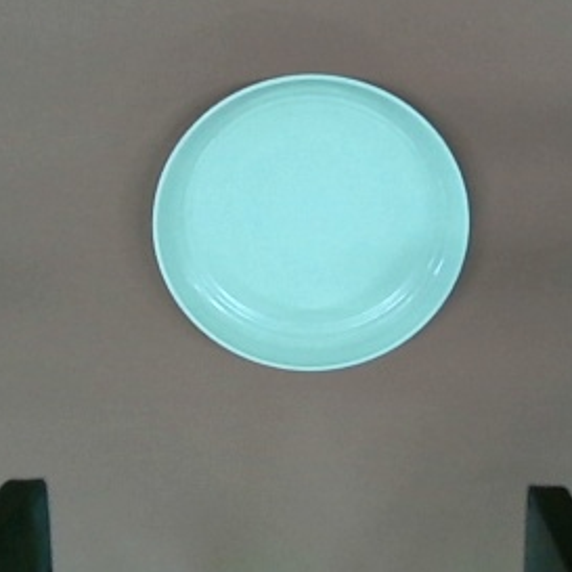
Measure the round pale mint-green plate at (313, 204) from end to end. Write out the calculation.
Real span ~ 19.7 cm
Opposite edges: (154, 223), (468, 223)
Apparent span = 468 - 154 = 314 px
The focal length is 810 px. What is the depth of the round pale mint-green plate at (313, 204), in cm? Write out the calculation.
Depth = focal length * real span / apparent span = 810 * 19.7 / 314 = 50.8 cm
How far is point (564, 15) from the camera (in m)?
0.496
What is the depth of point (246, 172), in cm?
51.6
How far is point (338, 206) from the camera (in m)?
0.527
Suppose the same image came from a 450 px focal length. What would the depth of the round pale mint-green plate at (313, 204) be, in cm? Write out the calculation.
Depth = focal length * real span / apparent span = 450 * 19.7 / 314 = 28.2 cm
